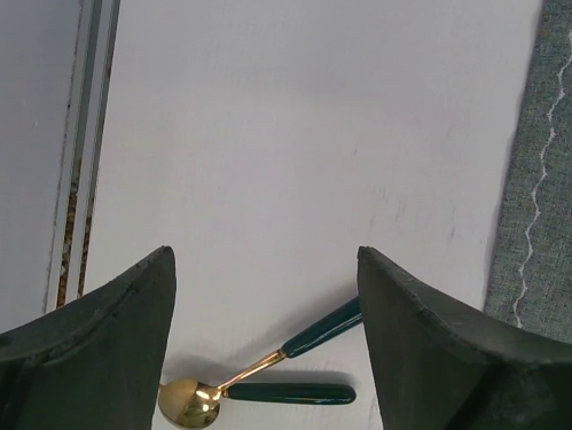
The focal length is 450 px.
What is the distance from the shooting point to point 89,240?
0.331 meters

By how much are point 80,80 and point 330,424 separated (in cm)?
32.2

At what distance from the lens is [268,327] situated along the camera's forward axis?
30.6 cm

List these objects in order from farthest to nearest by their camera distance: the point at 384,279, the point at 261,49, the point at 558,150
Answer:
the point at 261,49
the point at 558,150
the point at 384,279

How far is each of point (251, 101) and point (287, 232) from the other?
0.298ft

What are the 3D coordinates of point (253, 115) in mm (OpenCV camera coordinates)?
(-22, -67, 298)

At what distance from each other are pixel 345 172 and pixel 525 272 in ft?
0.404

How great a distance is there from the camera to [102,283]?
330 millimetres

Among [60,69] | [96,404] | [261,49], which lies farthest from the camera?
[60,69]

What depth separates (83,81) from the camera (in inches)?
13.77

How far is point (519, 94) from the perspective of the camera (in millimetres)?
265

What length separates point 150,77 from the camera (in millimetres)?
311

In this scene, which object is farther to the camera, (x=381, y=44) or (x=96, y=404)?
(x=381, y=44)

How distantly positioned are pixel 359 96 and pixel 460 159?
0.240 ft

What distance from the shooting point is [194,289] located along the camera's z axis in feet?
1.034

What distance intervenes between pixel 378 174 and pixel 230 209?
0.332 feet

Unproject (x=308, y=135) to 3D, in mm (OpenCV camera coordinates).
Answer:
(15, -52, 292)

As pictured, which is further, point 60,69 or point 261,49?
point 60,69

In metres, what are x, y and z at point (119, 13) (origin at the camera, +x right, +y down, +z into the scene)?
(-0.120, -0.146, 0.313)

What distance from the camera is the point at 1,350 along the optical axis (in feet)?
0.224

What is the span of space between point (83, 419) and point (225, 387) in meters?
0.242

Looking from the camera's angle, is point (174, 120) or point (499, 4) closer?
point (499, 4)

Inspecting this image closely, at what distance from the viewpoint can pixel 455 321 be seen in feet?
0.285
